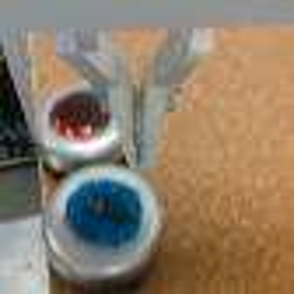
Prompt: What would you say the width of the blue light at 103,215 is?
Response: Approximately 3.8cm.

